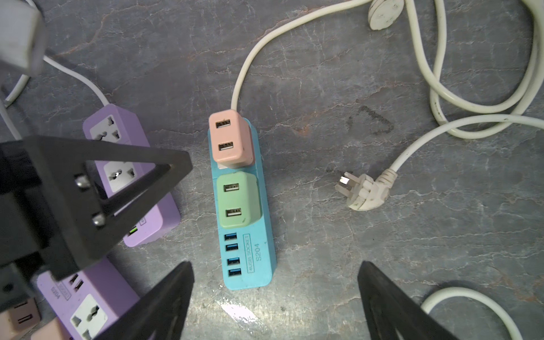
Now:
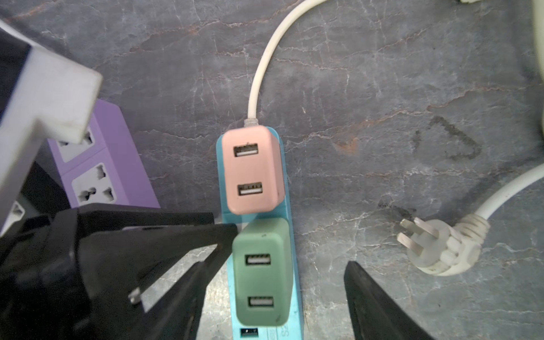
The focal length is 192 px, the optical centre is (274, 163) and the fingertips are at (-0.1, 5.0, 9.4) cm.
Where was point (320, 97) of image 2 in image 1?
[282, 98]
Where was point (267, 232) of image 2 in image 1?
[237, 171]
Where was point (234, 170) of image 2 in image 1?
[216, 136]
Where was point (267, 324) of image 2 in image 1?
[238, 224]
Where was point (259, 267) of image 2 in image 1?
[232, 191]
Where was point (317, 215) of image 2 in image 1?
[283, 181]
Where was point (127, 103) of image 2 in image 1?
[142, 111]
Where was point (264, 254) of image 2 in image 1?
[235, 184]
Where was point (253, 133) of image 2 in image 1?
[227, 113]
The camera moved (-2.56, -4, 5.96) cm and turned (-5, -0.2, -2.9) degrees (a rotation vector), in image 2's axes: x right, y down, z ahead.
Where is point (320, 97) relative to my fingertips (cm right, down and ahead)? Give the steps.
Match in image 1: (282, 98)
Lens distortion: small
With the camera's turn undone = (282, 98) rotated by (5, 0.2, 2.9) degrees = (287, 79)
Parallax in x = 287 − 320 = -33 px
Pixels from centre = 287 − 274 = 13 px
Depth = (focal length × move right − pixels from centre × move ahead) ÷ parallax = (192 × (-2.56) − 13 × 5.96) ÷ (-33) = (-491.52 − 77.48) ÷ (-33) = -569 ÷ (-33) = 17.2 cm
Right of the camera ≈ 4.2 cm
Down from the camera ≈ -5.6 cm
From the fingertips = (right, down, depth) − fingertips = (4.2, -5.6, 17.2) − (-0.1, 5.0, 9.4) = (4.3, -10.6, 7.8) cm
Between the fingers? no
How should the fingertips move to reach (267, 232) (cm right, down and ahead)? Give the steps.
Match in image 1: (237, 171)
Lens distortion: small
With the camera's turn undone = (237, 171) rotated by (5, 0.2, 2.9) degrees = (238, 152)
Parallax in y = 152 − 232 = -80 px
Pixels from centre = 152 − 163 = -11 px
Depth = (focal length × move down − pixels from centre × move ahead) ÷ parallax = (192 × (-4) − (-11) × 5.96) ÷ (-80) = (-768 − (-65.56)) ÷ (-80) = -702.44 ÷ (-80) = 8.8 cm
Right of the camera ≈ -0.3 cm
Down from the camera ≈ 2.9 cm
From the fingertips = (right, down, depth) − fingertips = (-0.3, 2.9, 8.8) − (-0.1, 5.0, 9.4) = (-0.2, -2.1, -0.6) cm
Between the fingers? no
